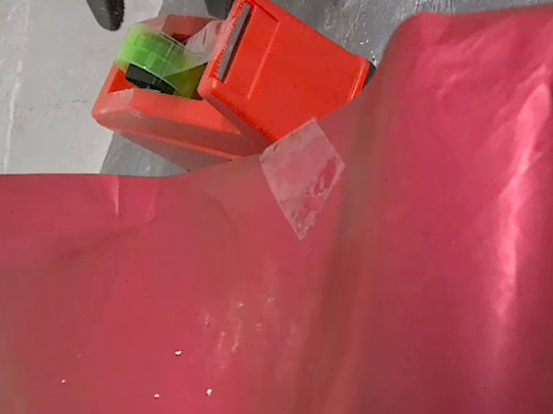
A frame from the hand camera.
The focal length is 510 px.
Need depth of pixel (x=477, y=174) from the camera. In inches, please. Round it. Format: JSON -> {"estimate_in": 3}
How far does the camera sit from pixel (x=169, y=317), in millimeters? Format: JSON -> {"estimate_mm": 152}
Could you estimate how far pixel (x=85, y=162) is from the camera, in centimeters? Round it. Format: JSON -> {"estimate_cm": 57}
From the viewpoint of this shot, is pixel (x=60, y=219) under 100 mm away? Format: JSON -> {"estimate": false}
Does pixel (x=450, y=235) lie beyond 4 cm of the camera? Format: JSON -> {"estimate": true}
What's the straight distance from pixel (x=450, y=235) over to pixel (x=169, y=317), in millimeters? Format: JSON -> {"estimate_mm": 100}
